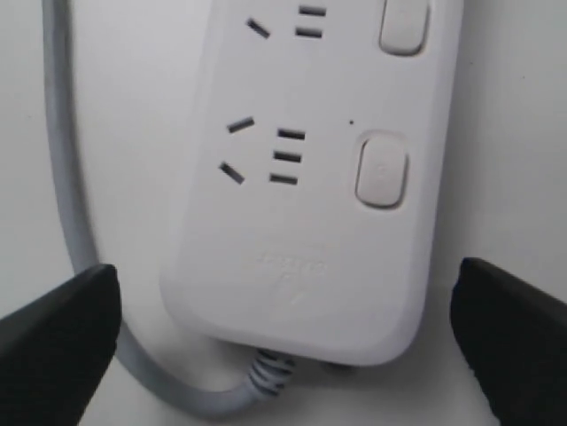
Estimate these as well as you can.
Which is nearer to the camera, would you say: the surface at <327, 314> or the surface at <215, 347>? the surface at <327, 314>
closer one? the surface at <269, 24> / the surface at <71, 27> the surface at <269, 24>
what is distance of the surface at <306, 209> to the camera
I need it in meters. 0.111m
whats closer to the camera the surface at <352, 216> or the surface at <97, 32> the surface at <352, 216>
